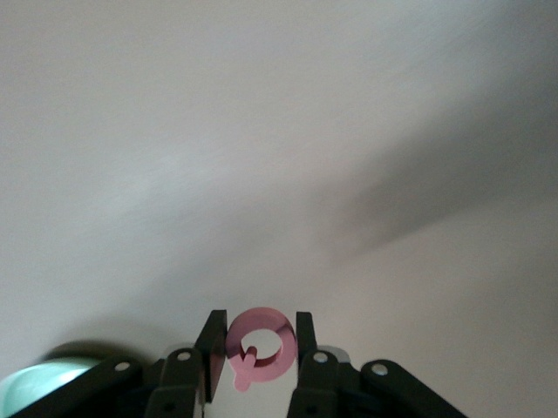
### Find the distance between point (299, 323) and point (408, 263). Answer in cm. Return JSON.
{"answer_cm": 13.1}

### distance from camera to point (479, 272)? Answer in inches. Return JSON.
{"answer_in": 9.4}

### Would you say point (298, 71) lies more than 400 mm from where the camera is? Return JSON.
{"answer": false}

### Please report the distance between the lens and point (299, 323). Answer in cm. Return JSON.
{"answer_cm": 14.6}

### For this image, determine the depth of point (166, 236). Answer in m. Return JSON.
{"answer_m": 0.268}

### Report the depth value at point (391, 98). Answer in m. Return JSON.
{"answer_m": 0.214}

